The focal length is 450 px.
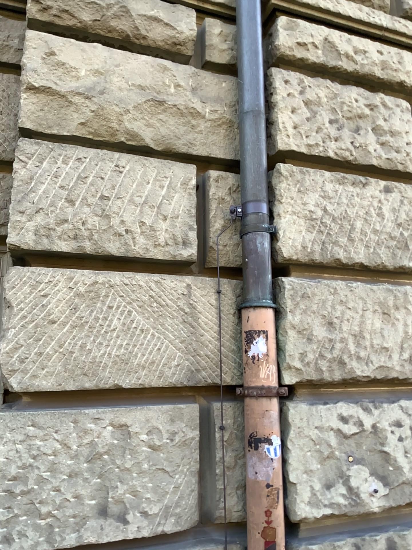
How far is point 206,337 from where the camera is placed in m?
1.84

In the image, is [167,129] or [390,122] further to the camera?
[390,122]

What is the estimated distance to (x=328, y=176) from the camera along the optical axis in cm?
208

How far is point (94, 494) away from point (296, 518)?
0.76 m

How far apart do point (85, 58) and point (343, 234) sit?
1.36 m

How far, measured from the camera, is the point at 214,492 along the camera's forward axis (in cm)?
177

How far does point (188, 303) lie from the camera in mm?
1839

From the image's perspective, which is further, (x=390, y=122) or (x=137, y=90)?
(x=390, y=122)

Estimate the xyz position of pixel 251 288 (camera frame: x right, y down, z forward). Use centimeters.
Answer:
(20, 8, 193)

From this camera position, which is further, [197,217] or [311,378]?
[197,217]

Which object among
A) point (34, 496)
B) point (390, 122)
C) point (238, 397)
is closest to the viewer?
point (34, 496)

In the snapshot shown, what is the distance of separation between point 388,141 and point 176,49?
3.71 feet

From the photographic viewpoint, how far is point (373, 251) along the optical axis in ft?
6.81

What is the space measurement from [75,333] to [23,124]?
2.84ft

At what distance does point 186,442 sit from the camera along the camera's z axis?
1.74 meters

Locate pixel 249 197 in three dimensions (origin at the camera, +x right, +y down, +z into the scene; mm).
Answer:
(190, -310, 1973)

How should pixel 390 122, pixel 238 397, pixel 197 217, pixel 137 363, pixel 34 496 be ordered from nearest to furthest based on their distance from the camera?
1. pixel 34 496
2. pixel 137 363
3. pixel 238 397
4. pixel 197 217
5. pixel 390 122

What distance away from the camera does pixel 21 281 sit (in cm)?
163

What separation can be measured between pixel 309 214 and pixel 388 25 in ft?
4.37

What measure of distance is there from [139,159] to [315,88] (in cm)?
95

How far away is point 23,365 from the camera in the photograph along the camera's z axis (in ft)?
5.17

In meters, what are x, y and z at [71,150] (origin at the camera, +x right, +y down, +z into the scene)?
(-0.54, -0.47, 1.82)

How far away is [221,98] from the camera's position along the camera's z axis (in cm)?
216
